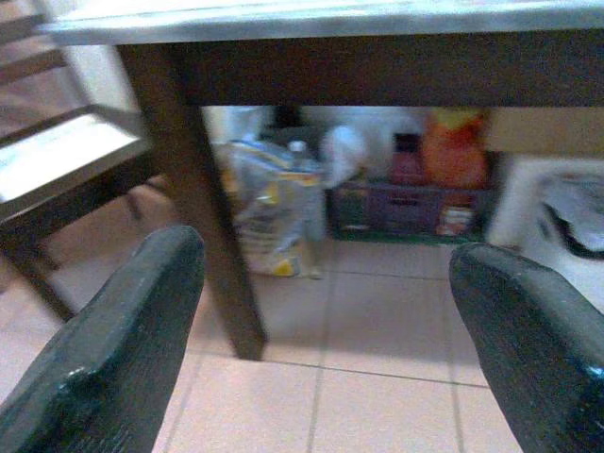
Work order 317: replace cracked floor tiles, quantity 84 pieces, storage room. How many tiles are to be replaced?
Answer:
84 pieces
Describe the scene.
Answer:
The view looks under a dark-framed table across a pale tiled floor. Bags, a crate and other blurry items are stored against the far side, and a bench or chair stands on the left. Two dark gripper fingers reach in from the lower corners.
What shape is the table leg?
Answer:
It is long, straight and narrow, with a slight taper toward the bottom.
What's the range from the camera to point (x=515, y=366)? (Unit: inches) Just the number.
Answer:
2.9
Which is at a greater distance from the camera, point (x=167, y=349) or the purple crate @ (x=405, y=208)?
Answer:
purple crate @ (x=405, y=208)
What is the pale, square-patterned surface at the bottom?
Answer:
A tiled floor
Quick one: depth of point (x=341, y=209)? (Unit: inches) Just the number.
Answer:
41.6
